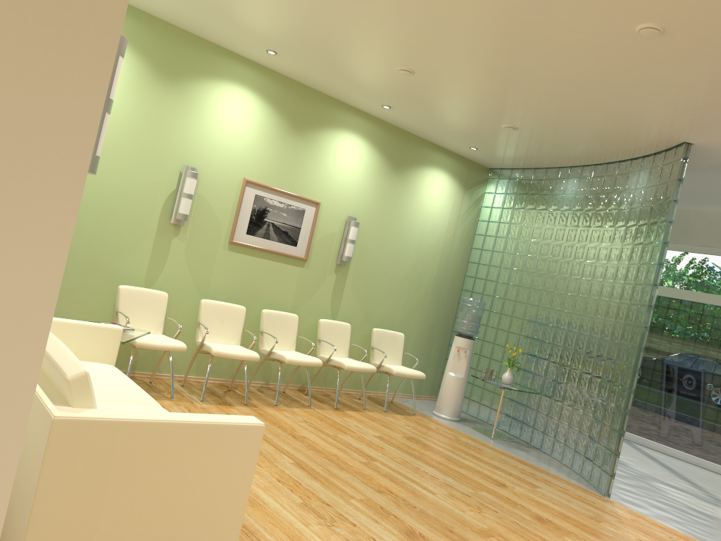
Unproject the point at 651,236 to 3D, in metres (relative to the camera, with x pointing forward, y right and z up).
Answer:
(6.02, 2.81, 0.33)

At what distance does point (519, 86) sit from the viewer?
5.36m

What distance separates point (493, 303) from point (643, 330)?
2661mm

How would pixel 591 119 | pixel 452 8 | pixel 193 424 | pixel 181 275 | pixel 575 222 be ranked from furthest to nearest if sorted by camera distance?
pixel 575 222
pixel 181 275
pixel 591 119
pixel 452 8
pixel 193 424

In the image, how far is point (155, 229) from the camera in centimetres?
602

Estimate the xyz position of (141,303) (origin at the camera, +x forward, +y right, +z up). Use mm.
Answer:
(5838, -2051, -306)

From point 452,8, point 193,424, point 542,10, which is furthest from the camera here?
point 452,8

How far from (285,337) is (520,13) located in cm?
412

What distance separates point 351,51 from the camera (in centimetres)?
544

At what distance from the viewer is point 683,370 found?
29.1 feet

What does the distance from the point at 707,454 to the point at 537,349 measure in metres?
3.14

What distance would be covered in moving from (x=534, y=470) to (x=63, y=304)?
4687 millimetres

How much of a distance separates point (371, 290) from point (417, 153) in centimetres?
183

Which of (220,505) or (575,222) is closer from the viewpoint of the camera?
(220,505)

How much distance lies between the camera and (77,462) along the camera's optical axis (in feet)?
7.35

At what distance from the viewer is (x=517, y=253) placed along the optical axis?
8.10m

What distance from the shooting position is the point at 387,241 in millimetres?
7832

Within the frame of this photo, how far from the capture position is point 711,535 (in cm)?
531

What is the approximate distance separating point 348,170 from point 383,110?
0.78 m

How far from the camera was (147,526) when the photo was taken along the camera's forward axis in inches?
96.0

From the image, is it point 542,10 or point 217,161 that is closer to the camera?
point 542,10

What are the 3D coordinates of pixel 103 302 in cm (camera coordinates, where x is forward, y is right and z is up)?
(580, -239, -30)

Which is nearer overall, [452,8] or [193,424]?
[193,424]
